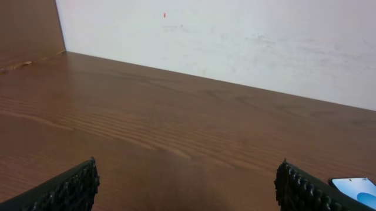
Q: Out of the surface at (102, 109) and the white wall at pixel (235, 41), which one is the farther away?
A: white wall at pixel (235, 41)
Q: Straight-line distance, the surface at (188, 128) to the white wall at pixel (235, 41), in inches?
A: 12.2
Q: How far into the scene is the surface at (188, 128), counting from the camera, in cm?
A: 39.0
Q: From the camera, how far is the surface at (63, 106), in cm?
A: 39.6
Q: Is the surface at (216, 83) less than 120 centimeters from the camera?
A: Yes
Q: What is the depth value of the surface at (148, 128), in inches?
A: 14.7
